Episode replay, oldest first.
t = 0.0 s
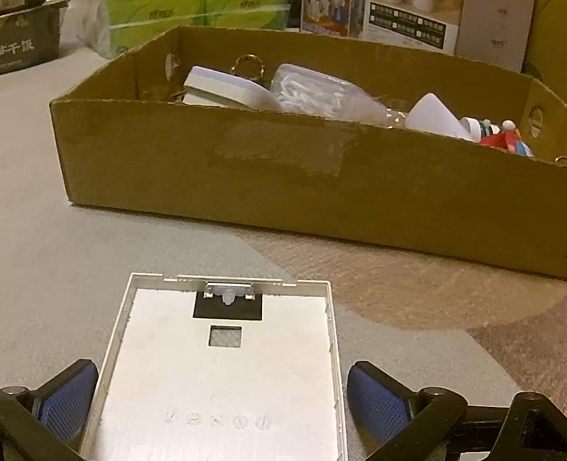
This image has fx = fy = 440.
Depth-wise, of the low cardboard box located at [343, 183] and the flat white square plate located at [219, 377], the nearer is the flat white square plate.
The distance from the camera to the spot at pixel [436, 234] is 0.212 m.
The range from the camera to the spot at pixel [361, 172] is 0.198 m.
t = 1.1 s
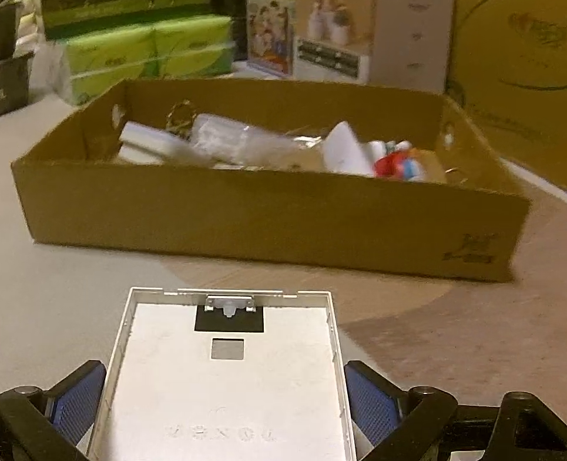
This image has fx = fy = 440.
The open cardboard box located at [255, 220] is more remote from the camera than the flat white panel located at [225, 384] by 0.124 m.
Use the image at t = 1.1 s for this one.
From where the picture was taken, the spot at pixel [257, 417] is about 0.125 m away.
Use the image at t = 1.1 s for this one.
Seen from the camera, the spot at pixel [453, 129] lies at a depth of 0.385 m.
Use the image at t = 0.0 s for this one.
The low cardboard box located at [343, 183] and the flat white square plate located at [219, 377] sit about 0.108 m from each other.
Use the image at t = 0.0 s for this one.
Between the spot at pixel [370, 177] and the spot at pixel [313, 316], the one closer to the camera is the spot at pixel [313, 316].
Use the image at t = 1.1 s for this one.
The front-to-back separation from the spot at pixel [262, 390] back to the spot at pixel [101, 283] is 0.119 m.
